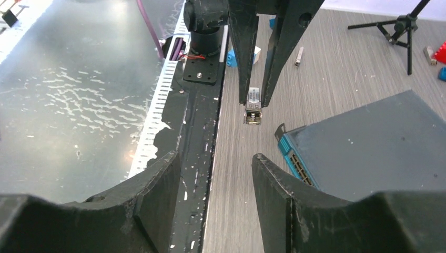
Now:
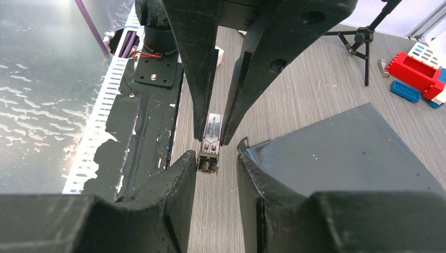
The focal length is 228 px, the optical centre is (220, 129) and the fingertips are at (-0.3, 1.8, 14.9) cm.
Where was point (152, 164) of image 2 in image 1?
[200, 148]
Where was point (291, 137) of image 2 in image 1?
[326, 123]
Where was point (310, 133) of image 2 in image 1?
[346, 120]
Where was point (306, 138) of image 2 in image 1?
[341, 124]
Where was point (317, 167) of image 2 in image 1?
[353, 150]
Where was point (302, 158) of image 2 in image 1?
[337, 142]
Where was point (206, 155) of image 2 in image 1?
[251, 109]
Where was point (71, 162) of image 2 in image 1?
[136, 145]
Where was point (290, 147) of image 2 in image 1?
[325, 132]
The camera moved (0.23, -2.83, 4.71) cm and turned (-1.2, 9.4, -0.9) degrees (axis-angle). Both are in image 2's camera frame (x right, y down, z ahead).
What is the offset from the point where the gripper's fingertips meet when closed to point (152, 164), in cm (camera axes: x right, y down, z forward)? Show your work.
In image 1: (200, 148)
Lens distortion: small
Corrected for the turn = (200, 148) rotated by (1.2, -9.4, 0.9) degrees = (161, 143)
Parallax in y = 143 - 164 = -21 px
Pixels from centre = 143 - 129 = 14 px
Depth = (focal length × move down - pixels from centre × move ahead) / parallax = (228 × (-2.83) - 14 × 4.71) / (-21) = (-645.24 - 65.94) / (-21) = -711.18 / (-21) = 33.9 cm
Right of the camera = (x - centre x) × depth / focal length = (152 - 220) × 33.9 / 228 = -10.1 cm
Down from the camera = (y - centre y) × depth / focal length = (164 - 129) × 33.9 / 228 = 5.2 cm
From the fingertips = (right, down, depth) - fingertips = (-10.1, 5.2, 33.9) - (-0.3, 1.8, 14.9) = (-9.8, 3.4, 19.0) cm
Is that point where the fingertips would close? no
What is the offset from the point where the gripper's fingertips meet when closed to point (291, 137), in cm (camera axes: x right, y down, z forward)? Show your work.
In image 1: (326, 123)
Lens distortion: small
Corrected for the turn = (326, 123) rotated by (1.2, -9.4, 0.9) degrees = (284, 120)
Parallax in y = 120 - 137 = -17 px
Pixels from centre = 120 - 129 = -9 px
Depth = (focal length × move down - pixels from centre × move ahead) / parallax = (228 × (-2.83) - (-9) × 4.71) / (-17) = (-645.24 - (-42.39)) / (-17) = -602.85 / (-17) = 35.5 cm
Right of the camera = (x - centre x) × depth / focal length = (291 - 220) × 35.5 / 228 = 11.1 cm
Down from the camera = (y - centre y) × depth / focal length = (137 - 129) × 35.5 / 228 = 1.2 cm
From the fingertips = (right, down, depth) - fingertips = (11.1, 1.2, 35.5) - (-0.3, 1.8, 14.9) = (11.4, -0.6, 20.6) cm
Is that point where the fingertips would close? no
